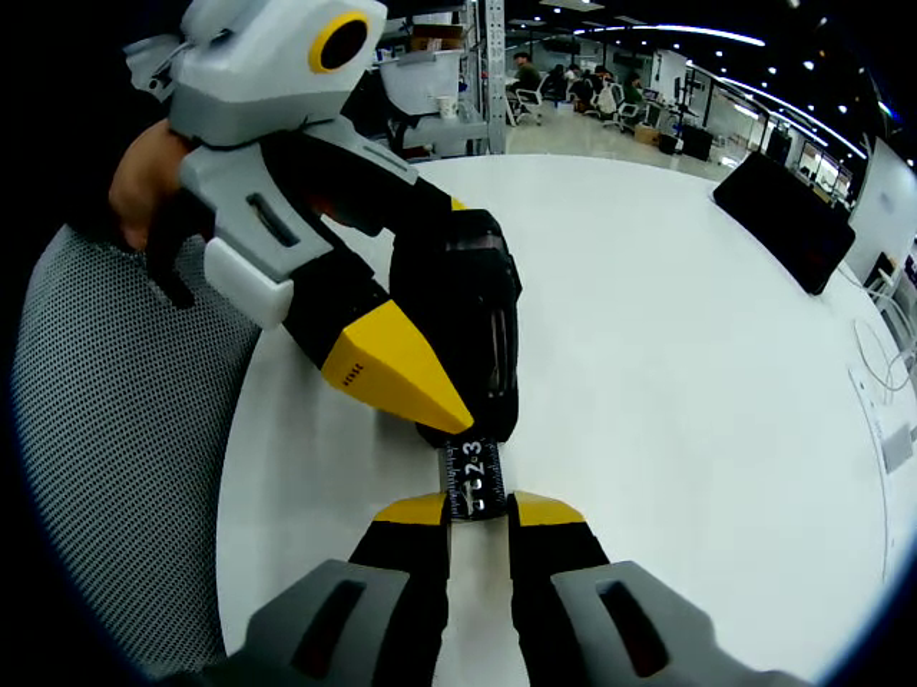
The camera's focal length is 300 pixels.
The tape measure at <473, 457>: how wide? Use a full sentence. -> Width-wise, the tape measure at <473, 457> comes in at 22 mm.
